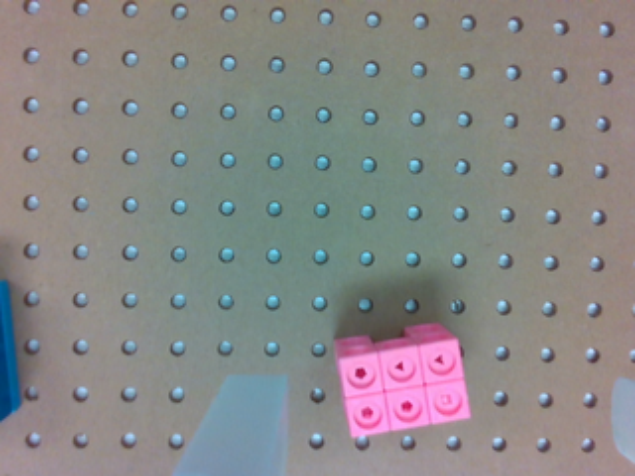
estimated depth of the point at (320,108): 325 millimetres
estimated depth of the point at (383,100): 327 millimetres
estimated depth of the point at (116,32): 319 millimetres
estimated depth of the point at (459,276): 334 millimetres
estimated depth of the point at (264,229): 327 millimetres
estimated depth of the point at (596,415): 343 millimetres
